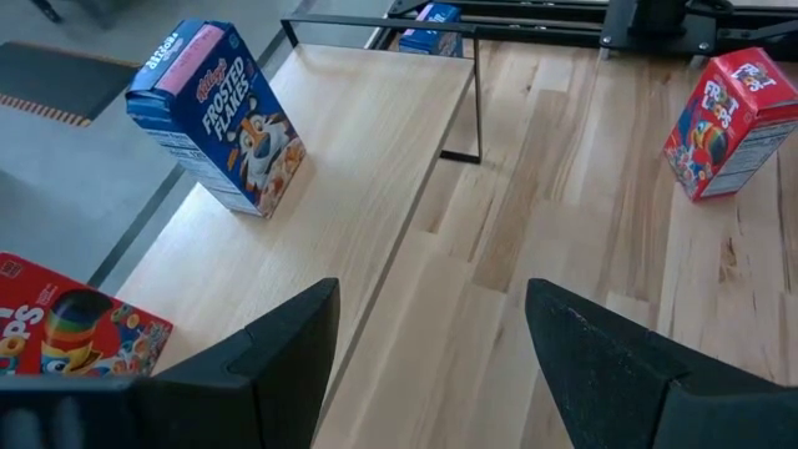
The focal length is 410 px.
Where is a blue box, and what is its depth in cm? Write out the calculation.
Pixel: (225, 119)
Edge pixels: (157, 48), (292, 176)
Apparent span = √((292 − 157)² + (176 − 48)²) = 186 px
Real span ≈ 12.6 cm
Depth = focal length × real span ÷ apparent span = 410 × 12.6 ÷ 186 = 27.8 cm
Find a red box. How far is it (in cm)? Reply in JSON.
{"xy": [69, 331], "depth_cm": 21.7}
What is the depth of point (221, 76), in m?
0.245
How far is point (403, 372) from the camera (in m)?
0.384
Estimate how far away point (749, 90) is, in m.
0.319
